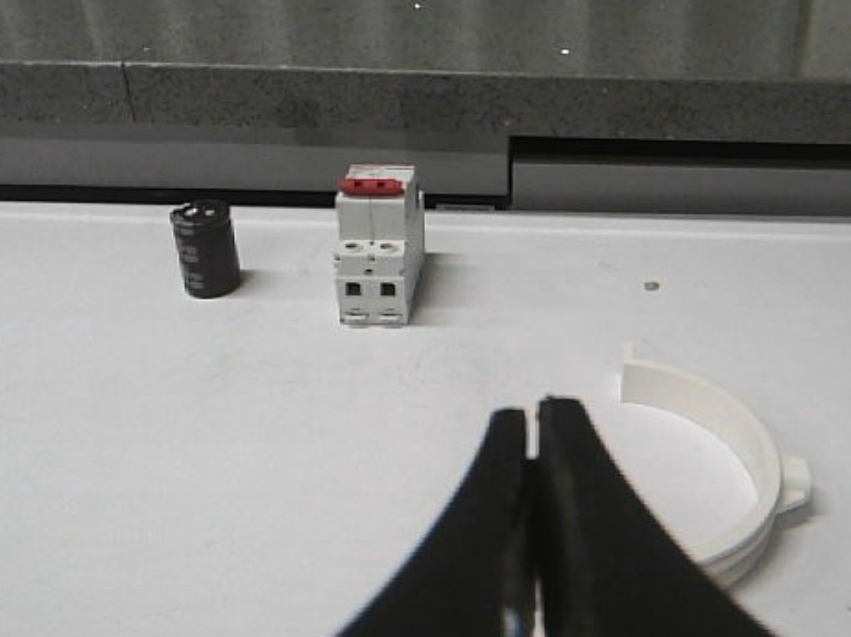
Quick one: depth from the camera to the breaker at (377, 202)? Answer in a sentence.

The camera is separated from the breaker at (377, 202) by 45.4cm.

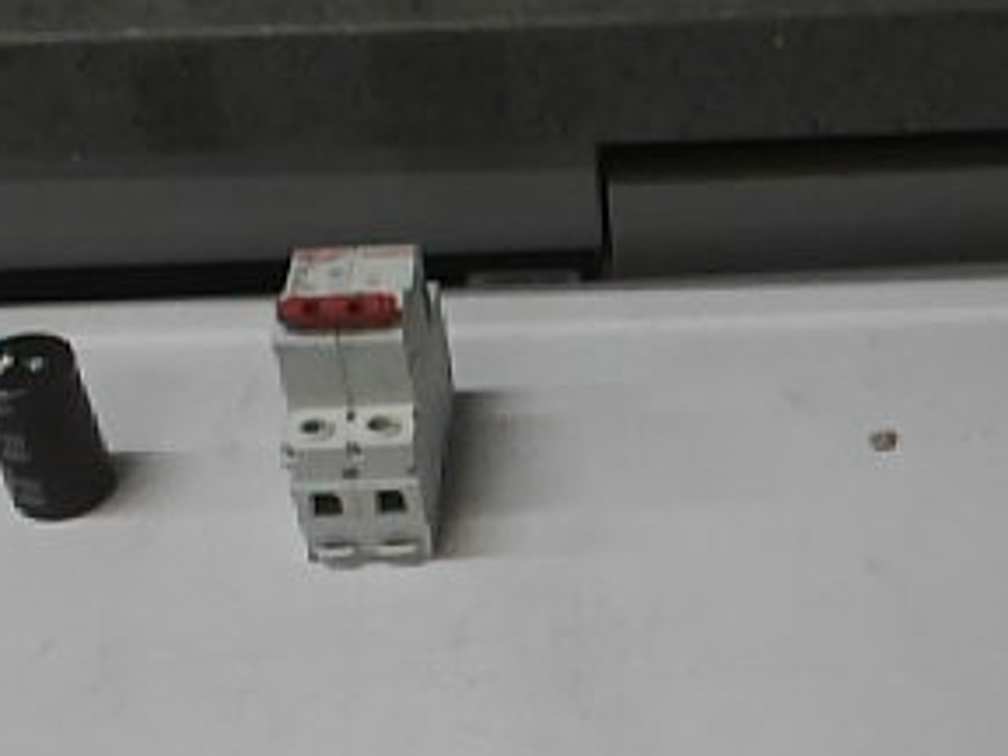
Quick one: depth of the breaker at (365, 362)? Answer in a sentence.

The camera is separated from the breaker at (365, 362) by 45.3cm.

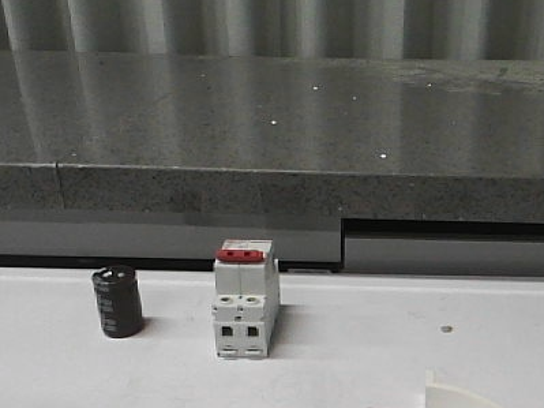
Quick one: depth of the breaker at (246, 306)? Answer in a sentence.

The camera is separated from the breaker at (246, 306) by 45.1cm.

